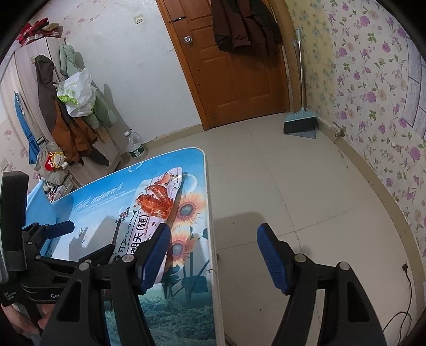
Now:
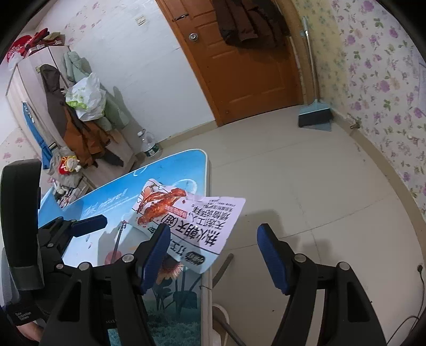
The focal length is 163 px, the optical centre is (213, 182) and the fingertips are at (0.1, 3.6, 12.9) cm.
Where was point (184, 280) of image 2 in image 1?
[192, 265]
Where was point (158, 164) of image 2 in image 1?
[154, 160]
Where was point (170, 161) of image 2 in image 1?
[168, 157]
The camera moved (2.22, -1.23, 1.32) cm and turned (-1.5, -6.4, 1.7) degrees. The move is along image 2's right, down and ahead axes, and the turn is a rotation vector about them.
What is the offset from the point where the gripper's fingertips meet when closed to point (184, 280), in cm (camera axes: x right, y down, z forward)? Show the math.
Same point in image 1: (192, 265)
Lens distortion: too large to triangulate
Depth by eye ≈ 11.5 cm
Right of the camera ≈ -2.4 cm
Down from the camera ≈ 8.0 cm
From the fingertips = (right, down, depth) - fingertips = (-2.4, 8.0, 11.5) - (0.1, 3.6, 12.9) = (-2.5, 4.4, -1.4) cm
Between the fingers? no
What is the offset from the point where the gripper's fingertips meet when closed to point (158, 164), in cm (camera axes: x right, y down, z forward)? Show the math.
Same point in image 1: (154, 160)
Lens distortion: small
Corrected for the turn = (154, 160) rotated by (1.5, 6.4, -1.7) degrees = (173, 158)
Shift in x = 173 - 158 = 15 px
Pixels from centre = 173 - 213 = -40 px
Depth = (focal length × move right - pixels from centre × move ahead) / shift = (163 × 2.22 - (-40) × 1.32) / 15 = (361.86 - (-52.8)) / 15 = 414.66 / 15 = 27.6 cm
Right of the camera ≈ -9.8 cm
Down from the camera ≈ -3.2 cm
From the fingertips = (right, down, depth) - fingertips = (-9.8, -3.2, 27.6) - (0.1, 3.6, 12.9) = (-9.9, -6.8, 14.7) cm
Between the fingers? no
